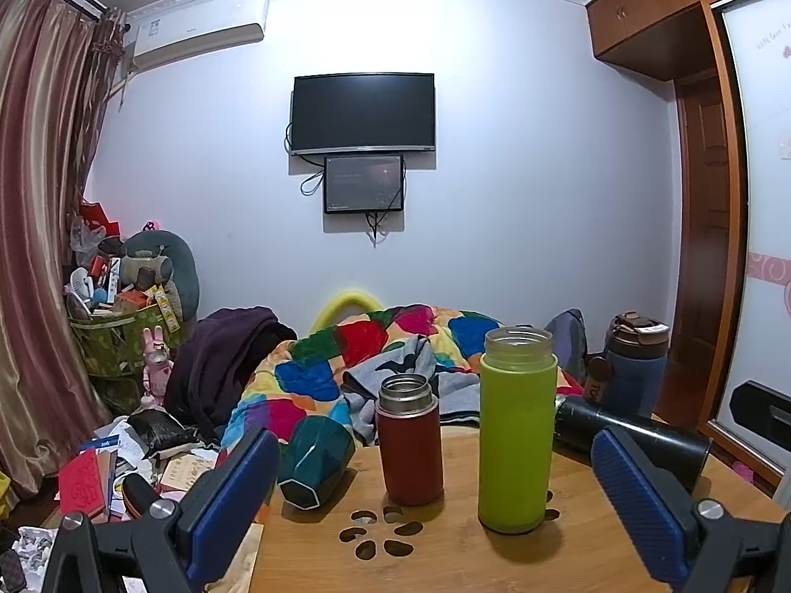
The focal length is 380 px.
Prompt: What's the minimum gripper opening that fits around the tall lime-green cup @ (516, 361) in cm? Tell me briefly.
Response: Side to side, the width of the tall lime-green cup @ (516, 361) is about 5.9cm.

Prompt: From the camera, how far is the TV @ (336, 111) in cm? Tell me briefly.
Response: The TV @ (336, 111) lies at roughly 165.5cm from the camera.

